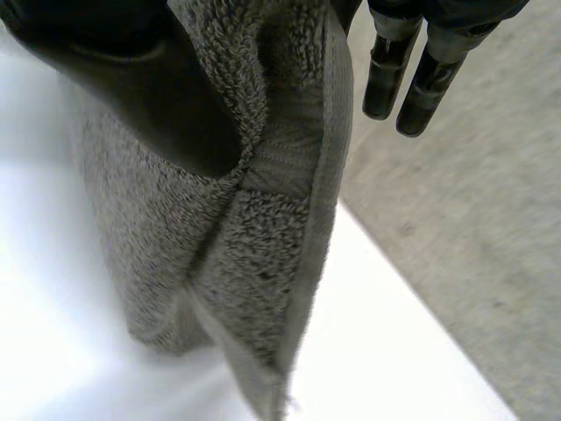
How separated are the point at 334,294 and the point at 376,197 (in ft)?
0.944

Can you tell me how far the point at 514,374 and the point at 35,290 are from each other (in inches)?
28.25

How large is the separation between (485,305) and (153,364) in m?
0.573

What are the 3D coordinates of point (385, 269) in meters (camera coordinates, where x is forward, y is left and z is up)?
(0.681, -0.213, -0.122)

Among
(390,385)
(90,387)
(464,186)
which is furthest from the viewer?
(464,186)

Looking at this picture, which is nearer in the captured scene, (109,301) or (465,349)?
(109,301)

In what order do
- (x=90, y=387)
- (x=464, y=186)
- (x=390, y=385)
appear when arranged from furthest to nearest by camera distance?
(x=464, y=186) → (x=390, y=385) → (x=90, y=387)

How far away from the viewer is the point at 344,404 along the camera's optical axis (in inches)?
15.52

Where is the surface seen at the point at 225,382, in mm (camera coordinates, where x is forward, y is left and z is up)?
(334, 50, -170)

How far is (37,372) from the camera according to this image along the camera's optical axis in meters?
0.260

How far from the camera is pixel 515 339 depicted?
0.587m

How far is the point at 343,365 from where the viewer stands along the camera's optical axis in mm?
437

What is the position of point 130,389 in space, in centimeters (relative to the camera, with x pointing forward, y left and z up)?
(28.6, 12.3, -15.2)

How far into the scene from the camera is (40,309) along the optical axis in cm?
28.9

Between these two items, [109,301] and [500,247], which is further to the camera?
[500,247]

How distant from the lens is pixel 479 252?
24.36 inches

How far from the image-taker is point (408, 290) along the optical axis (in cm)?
67.6

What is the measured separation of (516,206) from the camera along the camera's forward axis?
0.584 meters

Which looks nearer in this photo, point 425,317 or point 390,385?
point 390,385

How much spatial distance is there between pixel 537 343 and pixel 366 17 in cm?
70.2

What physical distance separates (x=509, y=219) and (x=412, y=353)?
0.286 meters

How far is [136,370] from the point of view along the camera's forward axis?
0.981 ft

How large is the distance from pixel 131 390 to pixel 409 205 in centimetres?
58.5
